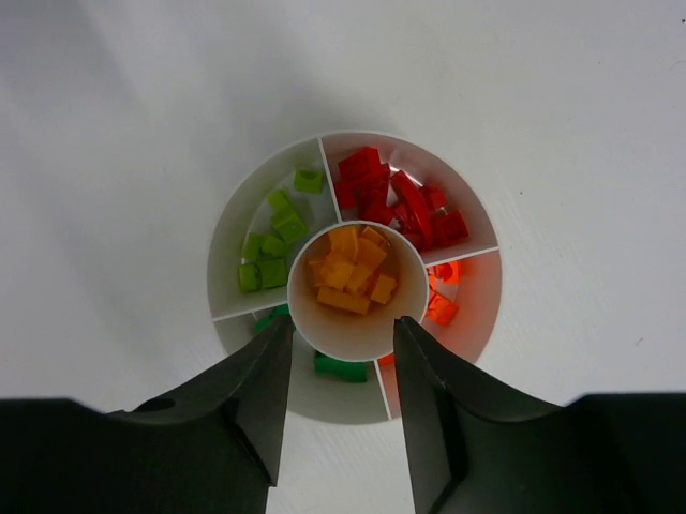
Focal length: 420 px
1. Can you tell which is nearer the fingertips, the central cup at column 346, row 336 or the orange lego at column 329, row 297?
the central cup
